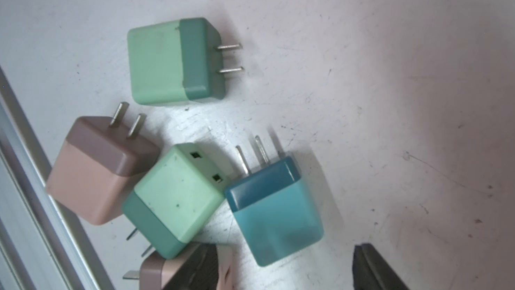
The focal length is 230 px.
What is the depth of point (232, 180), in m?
0.144
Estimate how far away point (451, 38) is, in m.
0.142
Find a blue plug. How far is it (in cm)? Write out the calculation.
Position in the image: (269, 199)
Edges: (233, 215), (303, 180)
Size in pixels = sqrt((303 - 233)**2 + (215 - 180)**2) = 78 px
Actual size ~ 4.0 cm
Depth = focal length * actual size / size in pixels = 230 * 4.0 / 78 = 11.8 cm
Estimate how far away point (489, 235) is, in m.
0.141
